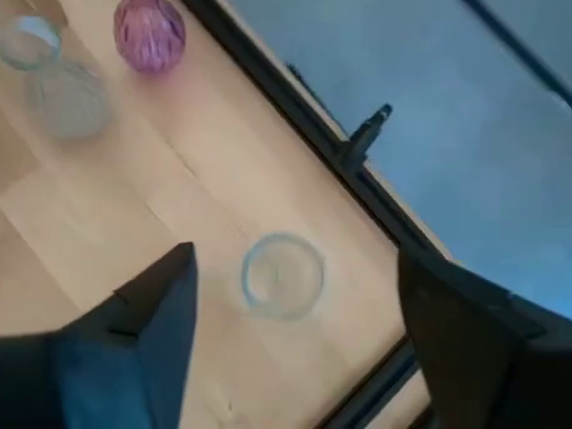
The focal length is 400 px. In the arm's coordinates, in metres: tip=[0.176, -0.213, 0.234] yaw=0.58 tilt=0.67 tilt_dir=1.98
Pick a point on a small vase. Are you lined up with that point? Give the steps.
Small vase: pixel (149, 23)
Spot straight below the gripper: (233, 308)
Offset right in the image ≈ -0.075 m
Offset up in the image ≈ 0.207 m
Image right, in the arm's axes = (cos(yaw), sin(yaw)) = (cos(0.58), sin(0.58)) = (0.836, 0.548)
Image up, in the arm's axes = (-sin(yaw), cos(yaw)) = (-0.548, 0.836)
Move = offset right * image right + offset up * image up = -0.075 * (0.836, 0.548) + 0.207 * (-0.548, 0.836) = (-0.176, 0.132) m
New position = tip + move = (0.176, -0.213) + (-0.176, 0.132) = (0.000, -0.081) m
Distance to move = sqrt((-0.176)^2 + 0.132^2) = 0.220 m
Lined up (within 0.02 m)? 0.220 >= 0.02, so no
